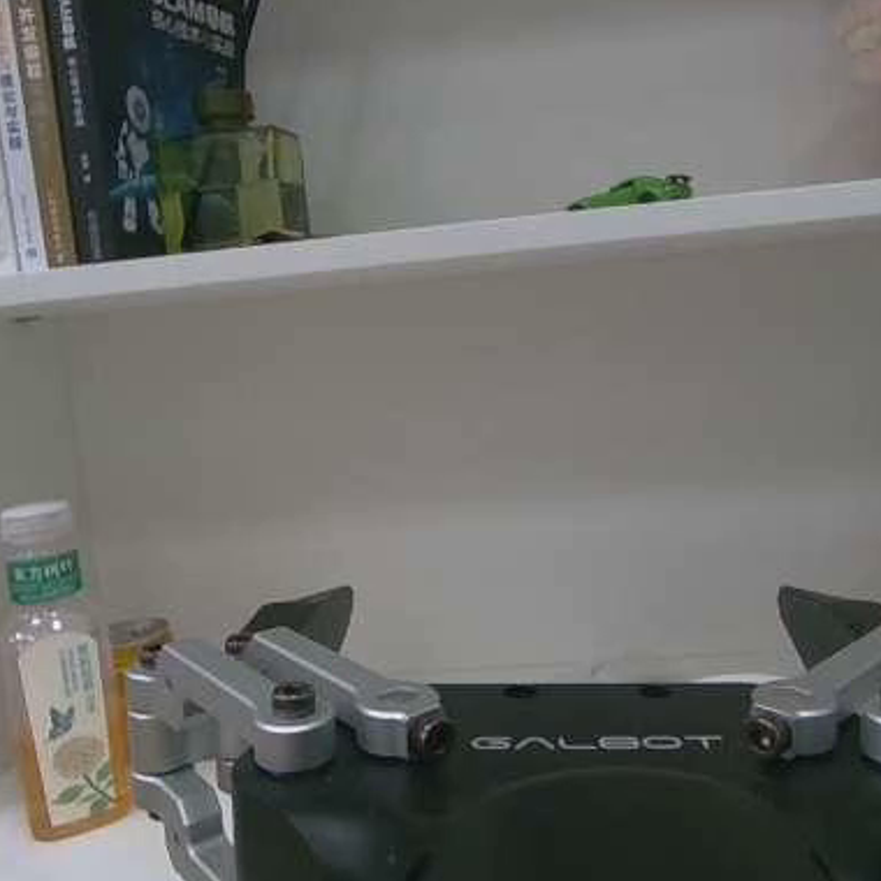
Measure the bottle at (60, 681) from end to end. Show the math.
Real span ≈ 20.6 cm
Edges: (32, 504), (84, 831)
Apparent span = sqrt((84 - 32)^2 + (831 - 504)^2) = 331 px
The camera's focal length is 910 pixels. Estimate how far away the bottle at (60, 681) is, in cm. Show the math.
Depth = focal length * real span / apparent span = 910 * 20.6 / 331 = 56.6 cm
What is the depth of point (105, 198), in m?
0.562
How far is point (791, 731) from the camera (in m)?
0.130
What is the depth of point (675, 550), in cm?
73.7
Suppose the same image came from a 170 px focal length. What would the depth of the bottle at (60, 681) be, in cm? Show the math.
Depth = focal length * real span / apparent span = 170 * 20.6 / 331 = 10.6 cm
